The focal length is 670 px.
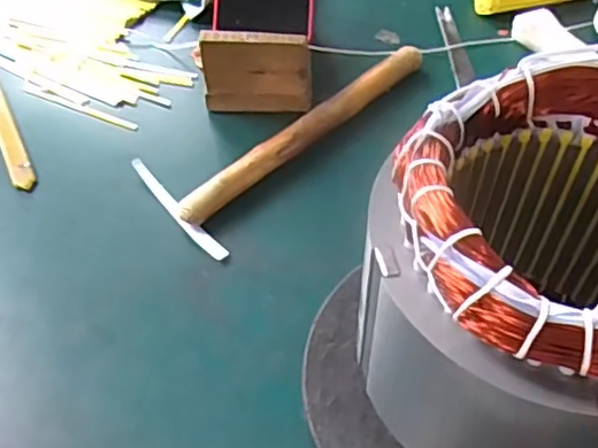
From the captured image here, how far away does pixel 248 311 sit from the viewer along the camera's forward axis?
41.7cm

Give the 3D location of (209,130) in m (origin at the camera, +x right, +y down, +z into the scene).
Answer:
(-0.070, -0.074, 0.527)

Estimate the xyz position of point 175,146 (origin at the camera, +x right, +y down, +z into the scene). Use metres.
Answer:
(-0.094, -0.059, 0.507)

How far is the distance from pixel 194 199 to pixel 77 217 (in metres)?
0.085

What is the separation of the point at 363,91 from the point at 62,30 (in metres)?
0.286

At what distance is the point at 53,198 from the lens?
18.98 inches

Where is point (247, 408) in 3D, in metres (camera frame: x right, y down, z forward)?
(-0.029, 0.104, 0.376)

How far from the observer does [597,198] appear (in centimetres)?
32.4

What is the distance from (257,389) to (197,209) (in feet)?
0.448

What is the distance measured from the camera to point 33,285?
433 mm

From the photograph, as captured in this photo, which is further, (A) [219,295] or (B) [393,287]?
(A) [219,295]

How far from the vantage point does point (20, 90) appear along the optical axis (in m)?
0.548

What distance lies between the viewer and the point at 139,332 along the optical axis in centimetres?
40.6

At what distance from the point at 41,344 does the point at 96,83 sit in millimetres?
247

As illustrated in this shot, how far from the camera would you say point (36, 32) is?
23.71 inches

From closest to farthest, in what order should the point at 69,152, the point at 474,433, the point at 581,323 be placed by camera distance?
the point at 581,323 < the point at 474,433 < the point at 69,152

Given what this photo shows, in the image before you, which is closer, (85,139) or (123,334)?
(123,334)

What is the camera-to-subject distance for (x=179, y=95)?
551 millimetres

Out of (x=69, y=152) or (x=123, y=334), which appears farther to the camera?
(x=69, y=152)

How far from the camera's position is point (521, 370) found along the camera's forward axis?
243 millimetres

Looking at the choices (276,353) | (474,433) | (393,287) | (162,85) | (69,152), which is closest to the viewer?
(393,287)

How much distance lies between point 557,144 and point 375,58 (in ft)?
0.900

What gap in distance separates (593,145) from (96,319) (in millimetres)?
296
